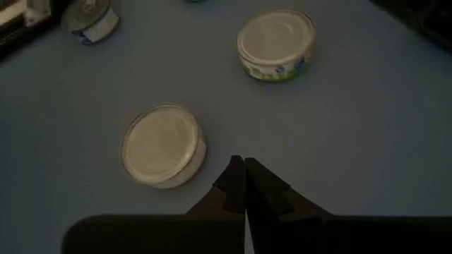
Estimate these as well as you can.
[request] i need the depth for the silver-topped tin seen at (x=163, y=144)
[reply] Looks like 22.6 centimeters.
[request] In the real world, how wide is the silver-topped tin seen at (x=163, y=144)?
[reply] 8.2 centimeters
